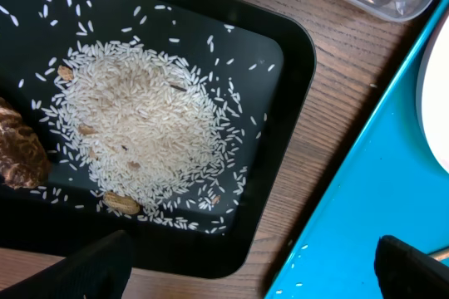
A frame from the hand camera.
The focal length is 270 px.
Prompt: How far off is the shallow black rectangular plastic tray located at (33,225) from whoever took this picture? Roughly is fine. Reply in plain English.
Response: Along the camera's viewing axis, the shallow black rectangular plastic tray located at (33,225) is 20 cm out.

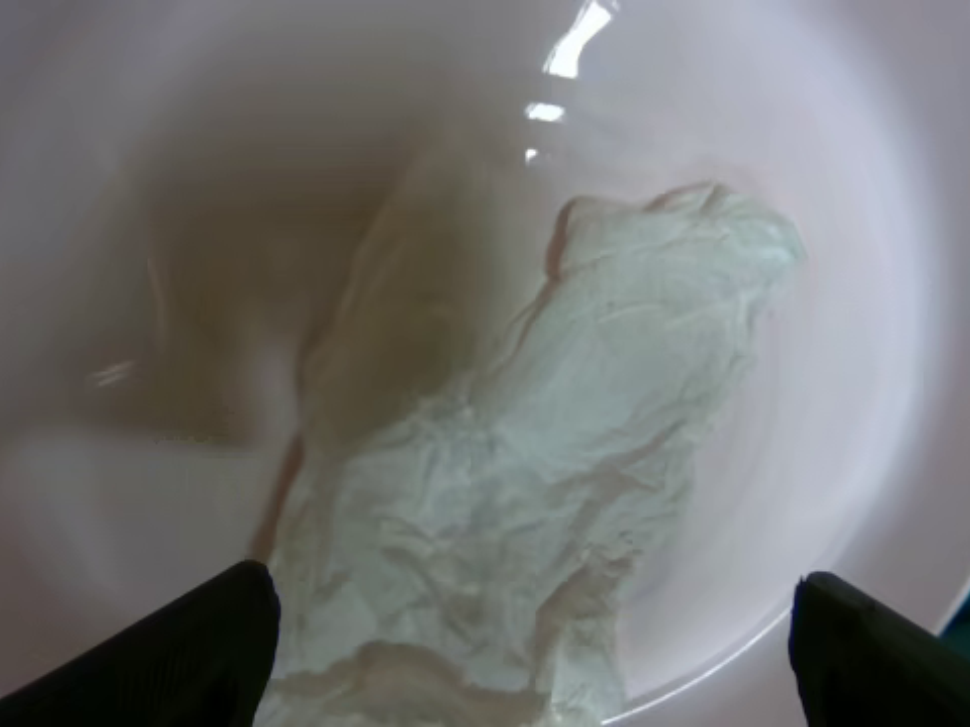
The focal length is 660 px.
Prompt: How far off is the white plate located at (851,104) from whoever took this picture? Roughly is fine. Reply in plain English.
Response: Along the camera's viewing axis, the white plate located at (851,104) is 10 cm out.

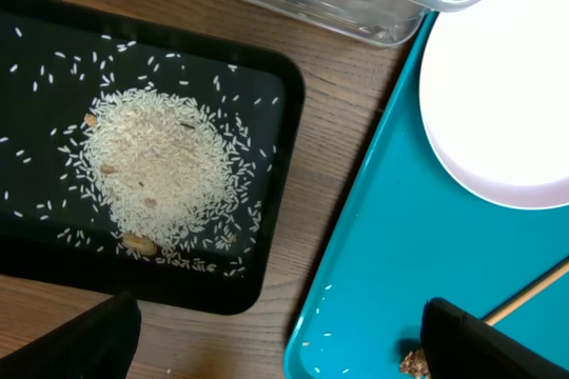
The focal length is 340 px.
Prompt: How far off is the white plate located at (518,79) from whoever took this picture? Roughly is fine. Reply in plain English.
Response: Along the camera's viewing axis, the white plate located at (518,79) is 25 cm out.

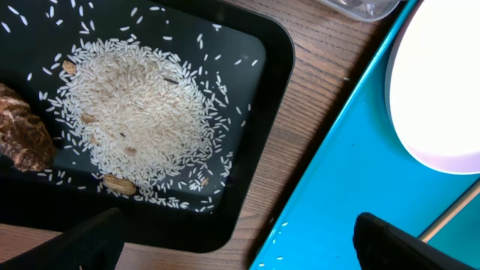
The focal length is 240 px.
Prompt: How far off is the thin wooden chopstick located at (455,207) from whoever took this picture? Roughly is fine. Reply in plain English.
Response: Along the camera's viewing axis, the thin wooden chopstick located at (455,207) is 26 cm out.

